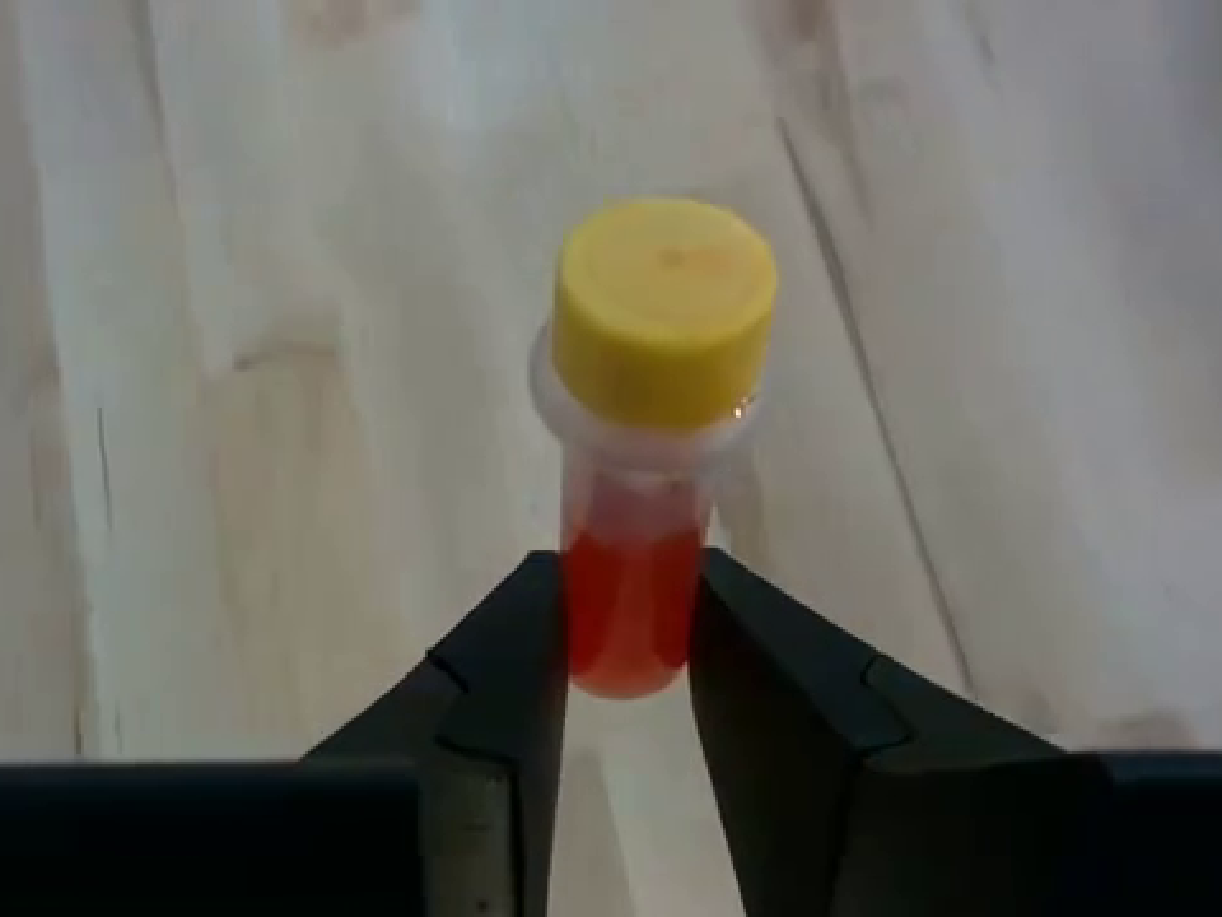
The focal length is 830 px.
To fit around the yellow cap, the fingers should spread 15 mm.
